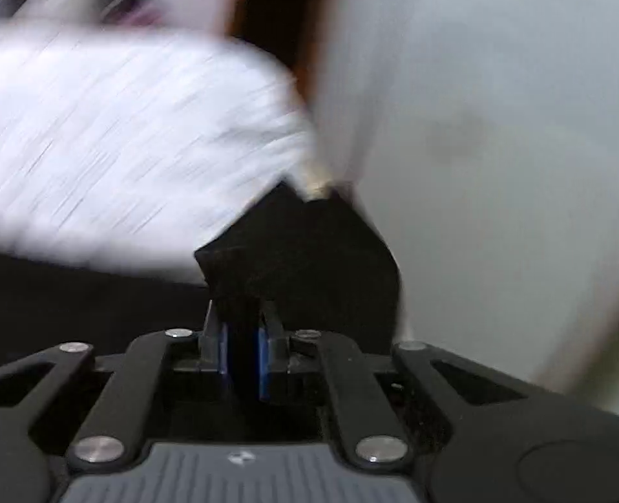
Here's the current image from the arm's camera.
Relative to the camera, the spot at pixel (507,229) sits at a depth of 20 in.
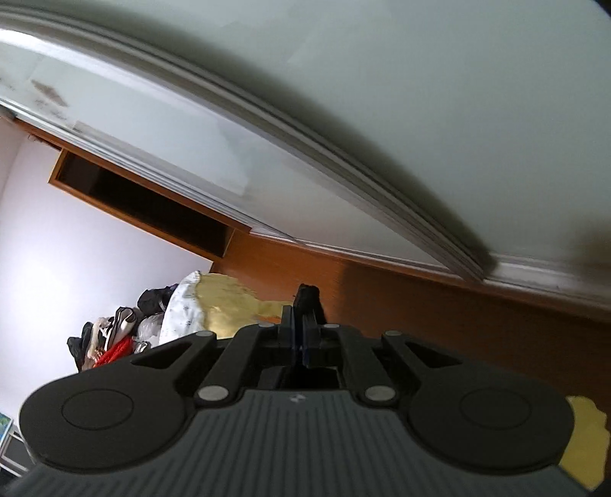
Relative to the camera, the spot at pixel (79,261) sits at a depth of 85 in.
